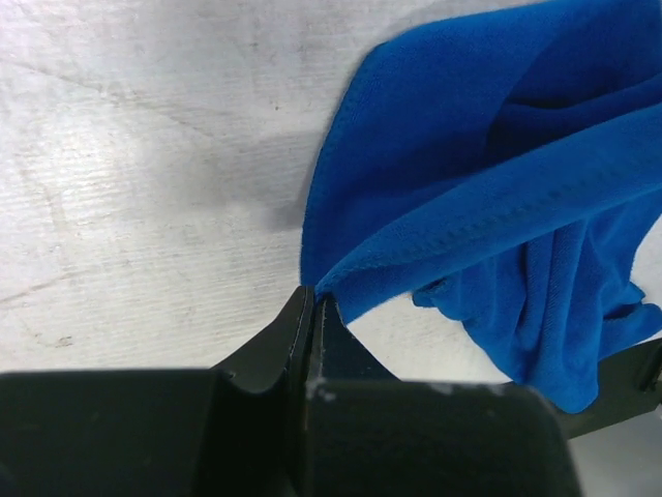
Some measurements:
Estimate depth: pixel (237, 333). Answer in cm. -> The depth is 23 cm.
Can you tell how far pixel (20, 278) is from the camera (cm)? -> Its depth is about 18 cm.
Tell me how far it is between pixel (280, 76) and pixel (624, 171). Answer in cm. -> The distance is about 15 cm.
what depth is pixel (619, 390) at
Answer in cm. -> Its depth is about 42 cm.
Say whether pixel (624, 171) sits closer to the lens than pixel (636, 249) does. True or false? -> true
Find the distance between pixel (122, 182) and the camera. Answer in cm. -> About 17 cm from the camera.
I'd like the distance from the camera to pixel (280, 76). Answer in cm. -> Approximately 17 cm.
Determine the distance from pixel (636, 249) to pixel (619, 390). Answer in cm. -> Estimated: 22 cm.
